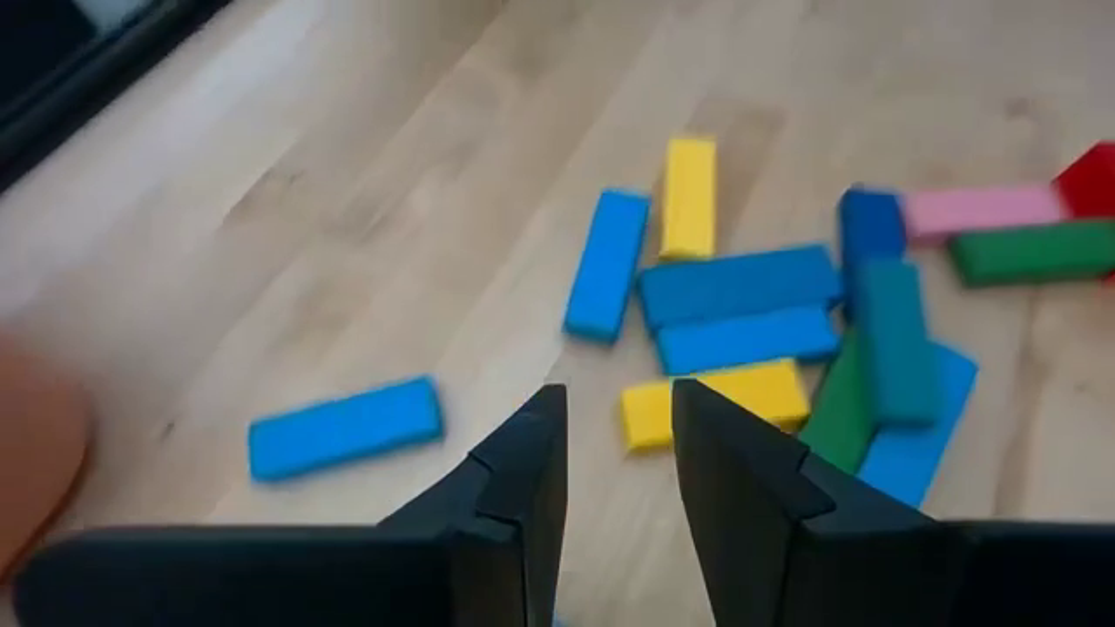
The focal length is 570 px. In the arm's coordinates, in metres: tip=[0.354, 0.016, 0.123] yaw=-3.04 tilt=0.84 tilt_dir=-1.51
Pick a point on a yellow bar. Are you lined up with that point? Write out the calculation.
Yellow bar: at (690, 155)
Going straight down, the gripper lands at: (574, 520)
Offset right in the picture ≈ 0.060 m
Offset up in the picture ≈ 0.174 m
Picture right, in the arm's axes = (cos(yaw), sin(yaw)) = (cos(-3.04), sin(-3.04)) = (-0.995, -0.101)
Picture up, in the arm's axes = (-sin(yaw), cos(yaw)) = (0.101, -0.995)
Move = offset right × picture right + offset up × picture up = 0.060 × (-0.995, -0.101) + 0.174 × (0.101, -0.995) = (-0.042, -0.179) m
New position = tip + move = (0.354, 0.016) + (-0.042, -0.179) = (0.312, -0.163) m
Length of the move = √((-0.042)² + (-0.179)²) = 0.184 m
Lined up (within 0.02 m)? 0.184 ≥ 0.02, so no
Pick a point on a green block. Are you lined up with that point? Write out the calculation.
Green block: at (1063, 251)
Going straight down, the gripper lands at: (574, 520)
Offset right in the picture ≈ 0.228 m
Offset up in the picture ≈ 0.114 m
Picture right, in the arm's axes = (cos(yaw), sin(yaw)) = (cos(-3.04), sin(-3.04)) = (-0.995, -0.101)
Picture up, in the arm's axes = (-sin(yaw), cos(yaw)) = (0.101, -0.995)
Move = offset right × picture right + offset up × picture up = 0.228 × (-0.995, -0.101) + 0.114 × (0.101, -0.995) = (-0.215, -0.136) m
New position = tip + move = (0.354, 0.016) + (-0.215, -0.136) = (0.139, -0.120) m
Length of the move = √((-0.215)² + (-0.136)²) = 0.254 m
Lined up (within 0.02 m)? 0.254 ≥ 0.02, so no
